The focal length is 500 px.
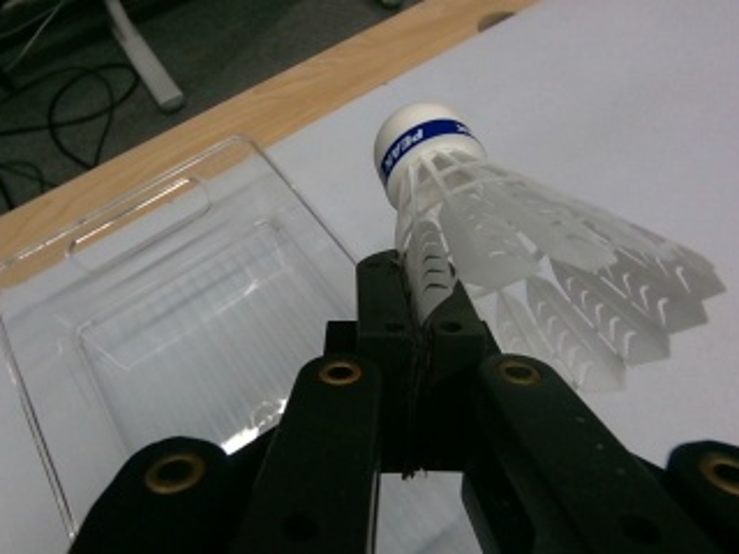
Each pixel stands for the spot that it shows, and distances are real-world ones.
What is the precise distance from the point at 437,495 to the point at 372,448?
214mm

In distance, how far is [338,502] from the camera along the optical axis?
52 millimetres

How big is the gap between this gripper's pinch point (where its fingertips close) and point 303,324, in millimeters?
202

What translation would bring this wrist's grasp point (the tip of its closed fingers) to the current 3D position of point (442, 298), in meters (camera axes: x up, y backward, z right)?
(-0.002, 0.022, 0.007)

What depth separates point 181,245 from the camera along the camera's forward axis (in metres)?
0.342

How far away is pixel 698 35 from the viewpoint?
16.50 inches

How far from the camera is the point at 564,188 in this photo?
34.9cm

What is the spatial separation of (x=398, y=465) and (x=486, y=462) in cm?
1.7

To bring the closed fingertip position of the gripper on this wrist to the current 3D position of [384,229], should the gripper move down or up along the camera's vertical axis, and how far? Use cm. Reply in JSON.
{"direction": "up", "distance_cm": 3.4}

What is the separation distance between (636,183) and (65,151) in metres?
1.437

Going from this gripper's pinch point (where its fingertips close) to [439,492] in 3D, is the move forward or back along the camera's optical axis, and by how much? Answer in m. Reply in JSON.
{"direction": "forward", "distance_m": 0.140}

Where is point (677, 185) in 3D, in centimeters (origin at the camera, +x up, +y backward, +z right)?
(6.2, -34.4, 20.8)

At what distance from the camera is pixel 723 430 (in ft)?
0.862

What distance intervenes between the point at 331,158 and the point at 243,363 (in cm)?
16.7

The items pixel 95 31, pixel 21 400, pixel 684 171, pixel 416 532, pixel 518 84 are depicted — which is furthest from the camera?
pixel 95 31

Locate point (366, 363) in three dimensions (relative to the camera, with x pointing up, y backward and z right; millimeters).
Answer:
(-13, -76, -1)

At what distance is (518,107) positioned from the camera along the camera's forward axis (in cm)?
39.1

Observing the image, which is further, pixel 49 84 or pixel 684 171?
pixel 49 84

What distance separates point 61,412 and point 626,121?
42.9 cm

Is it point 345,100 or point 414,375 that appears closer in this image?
point 414,375

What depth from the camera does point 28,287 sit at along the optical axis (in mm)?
332

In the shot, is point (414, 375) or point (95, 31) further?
point (95, 31)

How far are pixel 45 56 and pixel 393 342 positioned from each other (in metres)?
1.908

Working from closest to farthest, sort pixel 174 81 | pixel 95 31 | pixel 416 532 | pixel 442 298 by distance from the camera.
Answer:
pixel 442 298 < pixel 416 532 < pixel 174 81 < pixel 95 31

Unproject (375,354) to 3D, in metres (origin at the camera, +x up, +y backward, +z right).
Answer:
(-0.013, -0.081, 0.001)

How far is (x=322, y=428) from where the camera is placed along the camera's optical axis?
0.063m

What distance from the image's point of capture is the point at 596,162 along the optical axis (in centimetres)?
35.8
